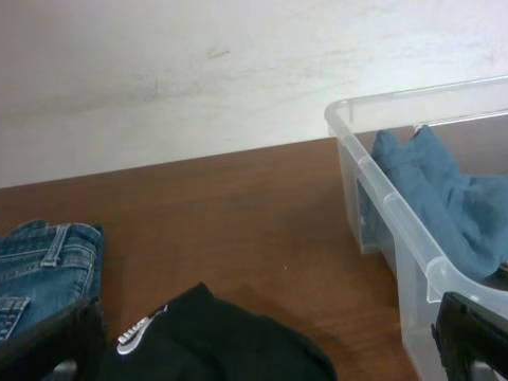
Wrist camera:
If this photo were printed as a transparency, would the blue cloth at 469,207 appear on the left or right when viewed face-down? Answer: left
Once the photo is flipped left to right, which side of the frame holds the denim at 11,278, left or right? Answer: right
